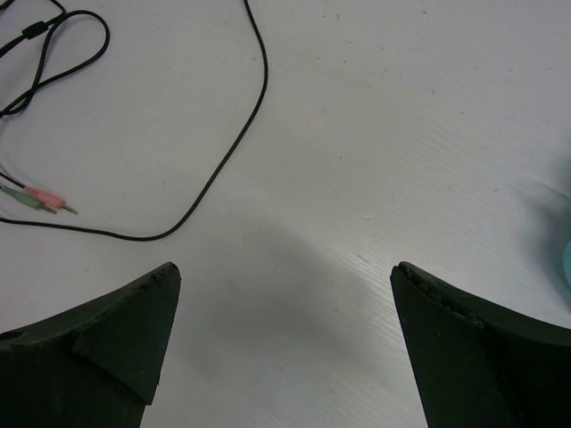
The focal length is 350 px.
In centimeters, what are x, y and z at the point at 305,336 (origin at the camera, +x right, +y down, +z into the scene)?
(1.2, 8.9, 26.1)

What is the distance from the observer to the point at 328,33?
0.994 ft

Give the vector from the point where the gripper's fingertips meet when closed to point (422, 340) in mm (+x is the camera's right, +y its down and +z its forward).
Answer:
(46, 18, -33)

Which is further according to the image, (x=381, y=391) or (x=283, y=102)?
(x=283, y=102)

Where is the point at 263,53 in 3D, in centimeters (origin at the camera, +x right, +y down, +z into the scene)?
(-2.3, -14.2, 30.4)

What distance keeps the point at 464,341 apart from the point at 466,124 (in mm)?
236

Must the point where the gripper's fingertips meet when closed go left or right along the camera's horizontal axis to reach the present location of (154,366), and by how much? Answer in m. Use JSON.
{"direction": "left", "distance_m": 0.044}

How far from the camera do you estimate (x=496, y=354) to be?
0.075 metres

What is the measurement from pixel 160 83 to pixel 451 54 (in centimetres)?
25.2

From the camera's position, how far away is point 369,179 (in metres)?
0.277

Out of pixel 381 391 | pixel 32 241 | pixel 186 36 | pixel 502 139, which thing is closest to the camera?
pixel 381 391

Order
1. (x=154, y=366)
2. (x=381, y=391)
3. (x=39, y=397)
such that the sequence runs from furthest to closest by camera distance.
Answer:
(x=381, y=391) > (x=154, y=366) > (x=39, y=397)

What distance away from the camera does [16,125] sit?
31.8 centimetres

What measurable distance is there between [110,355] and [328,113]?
246 mm

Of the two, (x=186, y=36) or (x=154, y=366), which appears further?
(x=186, y=36)

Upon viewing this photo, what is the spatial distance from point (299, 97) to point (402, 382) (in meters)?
0.235

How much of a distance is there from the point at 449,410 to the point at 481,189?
0.212 meters

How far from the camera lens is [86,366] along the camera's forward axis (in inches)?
3.15

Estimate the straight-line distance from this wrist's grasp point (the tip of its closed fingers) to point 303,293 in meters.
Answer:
0.123

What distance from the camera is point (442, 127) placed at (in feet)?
0.914

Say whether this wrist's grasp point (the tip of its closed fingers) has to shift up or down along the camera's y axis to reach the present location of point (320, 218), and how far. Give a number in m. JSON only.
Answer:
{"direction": "up", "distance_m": 0.021}

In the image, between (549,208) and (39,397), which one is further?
(549,208)

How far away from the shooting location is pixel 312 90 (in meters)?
0.295

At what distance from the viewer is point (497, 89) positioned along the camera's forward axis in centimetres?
28.0

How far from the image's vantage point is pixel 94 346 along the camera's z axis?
0.083 meters

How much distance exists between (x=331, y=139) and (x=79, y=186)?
0.219 metres

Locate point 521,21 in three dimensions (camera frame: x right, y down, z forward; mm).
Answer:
(192, -161, 288)
